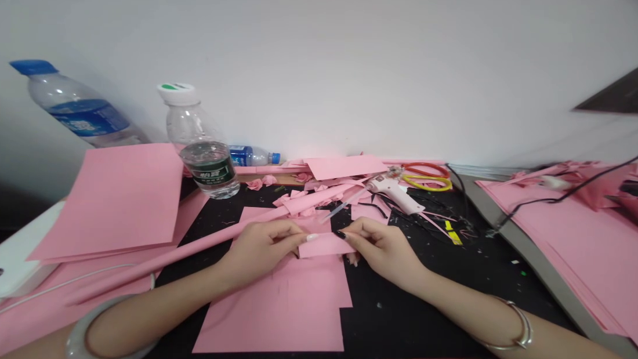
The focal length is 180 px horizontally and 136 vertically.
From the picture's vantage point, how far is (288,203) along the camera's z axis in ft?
0.978

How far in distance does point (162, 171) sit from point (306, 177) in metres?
0.237

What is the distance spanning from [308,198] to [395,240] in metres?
0.150

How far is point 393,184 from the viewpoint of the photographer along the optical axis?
1.198 feet

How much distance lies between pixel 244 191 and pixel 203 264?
0.520 ft

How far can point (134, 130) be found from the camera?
0.302 m

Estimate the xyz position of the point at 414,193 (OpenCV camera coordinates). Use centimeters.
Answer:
(19.6, 3.8, 39.4)

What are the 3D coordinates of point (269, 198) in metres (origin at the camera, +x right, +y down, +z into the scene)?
(-0.094, 0.048, 0.336)

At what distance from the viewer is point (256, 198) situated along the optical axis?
0.333 meters

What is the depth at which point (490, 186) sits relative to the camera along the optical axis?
1.340ft

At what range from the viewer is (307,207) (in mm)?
304

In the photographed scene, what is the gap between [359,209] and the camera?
338 millimetres

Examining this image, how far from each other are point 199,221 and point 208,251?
72 mm

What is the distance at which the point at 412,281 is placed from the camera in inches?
8.33

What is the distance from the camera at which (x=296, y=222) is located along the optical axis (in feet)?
0.997

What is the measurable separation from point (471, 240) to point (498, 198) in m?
0.139

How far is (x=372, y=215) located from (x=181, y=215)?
0.323 metres

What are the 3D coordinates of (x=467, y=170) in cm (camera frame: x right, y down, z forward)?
(34.9, -2.8, 45.7)
